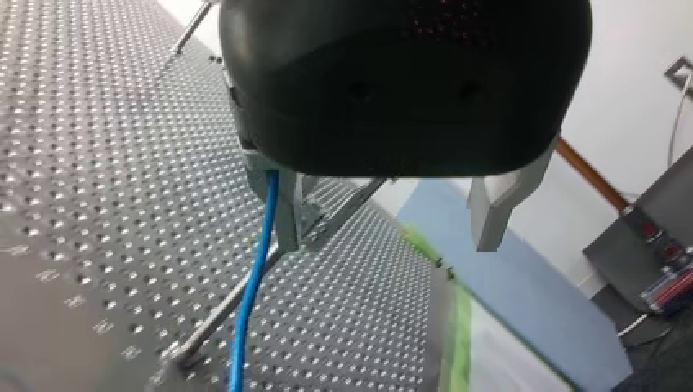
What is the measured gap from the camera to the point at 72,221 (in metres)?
0.309

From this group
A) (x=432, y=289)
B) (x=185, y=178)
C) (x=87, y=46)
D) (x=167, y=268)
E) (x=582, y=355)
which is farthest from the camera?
(x=582, y=355)

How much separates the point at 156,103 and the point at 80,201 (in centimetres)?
24.0

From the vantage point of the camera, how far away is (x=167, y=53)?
2.327 ft

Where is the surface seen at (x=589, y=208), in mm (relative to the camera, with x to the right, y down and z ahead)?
(695, -9, 1463)

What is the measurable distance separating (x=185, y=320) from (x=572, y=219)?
1.394 m

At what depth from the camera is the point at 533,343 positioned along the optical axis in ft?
2.962

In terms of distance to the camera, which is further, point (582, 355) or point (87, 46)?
point (582, 355)

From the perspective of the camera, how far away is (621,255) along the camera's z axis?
1378mm

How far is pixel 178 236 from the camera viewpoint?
37.7 cm

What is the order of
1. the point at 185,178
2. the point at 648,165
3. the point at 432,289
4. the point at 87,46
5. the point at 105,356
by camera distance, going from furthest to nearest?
the point at 648,165 > the point at 432,289 > the point at 87,46 > the point at 185,178 > the point at 105,356

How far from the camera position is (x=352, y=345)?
0.434m

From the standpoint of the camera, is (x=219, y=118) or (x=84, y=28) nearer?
(x=84, y=28)

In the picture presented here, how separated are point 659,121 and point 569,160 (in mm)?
344

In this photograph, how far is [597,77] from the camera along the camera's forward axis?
4.467 ft

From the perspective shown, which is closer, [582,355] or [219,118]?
[219,118]

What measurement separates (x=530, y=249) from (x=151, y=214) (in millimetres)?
1153

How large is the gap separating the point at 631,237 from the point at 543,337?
600 mm

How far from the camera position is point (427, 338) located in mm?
569

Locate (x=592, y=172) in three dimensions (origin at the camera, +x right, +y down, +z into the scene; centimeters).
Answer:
(59.4, -9.7, 123.3)

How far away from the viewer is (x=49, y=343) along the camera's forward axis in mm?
234

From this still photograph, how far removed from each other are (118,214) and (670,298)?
1236mm

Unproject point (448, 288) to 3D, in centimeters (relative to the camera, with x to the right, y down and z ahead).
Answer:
(15.5, 12.4, 79.8)
